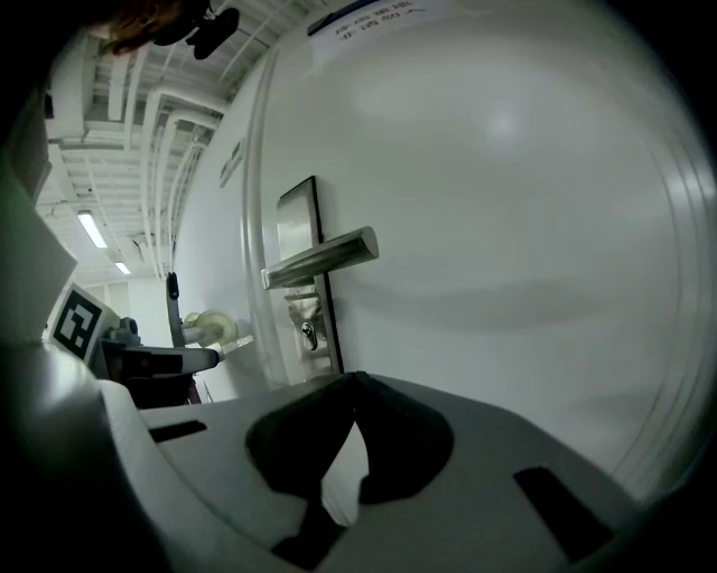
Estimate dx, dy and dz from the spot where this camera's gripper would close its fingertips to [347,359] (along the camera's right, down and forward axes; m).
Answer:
(-0.006, 0.034, 0.085)

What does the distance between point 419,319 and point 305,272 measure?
107 mm

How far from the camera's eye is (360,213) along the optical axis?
16.7 cm

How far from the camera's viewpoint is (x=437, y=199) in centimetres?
12.9

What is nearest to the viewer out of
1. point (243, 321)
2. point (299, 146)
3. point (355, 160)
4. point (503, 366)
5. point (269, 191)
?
point (503, 366)

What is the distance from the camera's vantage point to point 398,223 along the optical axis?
0.149 metres

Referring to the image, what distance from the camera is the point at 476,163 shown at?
10.8 cm

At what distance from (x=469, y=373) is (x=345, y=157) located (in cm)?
25.9

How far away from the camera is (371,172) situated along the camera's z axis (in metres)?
0.156

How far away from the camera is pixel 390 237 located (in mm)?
154

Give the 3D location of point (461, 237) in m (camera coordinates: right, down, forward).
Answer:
(0.084, -0.040, 0.123)

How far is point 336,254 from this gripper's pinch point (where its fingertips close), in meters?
0.075

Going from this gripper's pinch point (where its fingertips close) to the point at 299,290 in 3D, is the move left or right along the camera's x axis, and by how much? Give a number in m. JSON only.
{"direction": "left", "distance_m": 0.064}

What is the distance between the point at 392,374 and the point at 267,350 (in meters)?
0.268

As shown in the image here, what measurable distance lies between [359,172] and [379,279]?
0.387 ft

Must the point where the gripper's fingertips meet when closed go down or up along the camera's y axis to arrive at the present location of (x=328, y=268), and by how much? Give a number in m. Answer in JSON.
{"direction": "up", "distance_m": 0.067}

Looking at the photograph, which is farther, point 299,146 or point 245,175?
point 245,175

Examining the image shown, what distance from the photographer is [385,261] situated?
0.158m

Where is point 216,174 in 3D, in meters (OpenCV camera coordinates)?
(-0.609, -0.488, 0.517)

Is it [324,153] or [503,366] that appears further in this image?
[324,153]

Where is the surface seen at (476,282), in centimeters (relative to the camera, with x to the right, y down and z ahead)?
(9.5, -0.4, 12.0)

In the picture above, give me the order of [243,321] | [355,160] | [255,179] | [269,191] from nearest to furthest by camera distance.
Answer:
[355,160], [269,191], [255,179], [243,321]

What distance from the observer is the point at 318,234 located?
193 millimetres

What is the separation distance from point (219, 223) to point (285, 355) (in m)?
0.544

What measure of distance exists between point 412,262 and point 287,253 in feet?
0.517

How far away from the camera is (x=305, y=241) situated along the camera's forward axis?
0.632 ft

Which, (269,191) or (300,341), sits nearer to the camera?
(300,341)
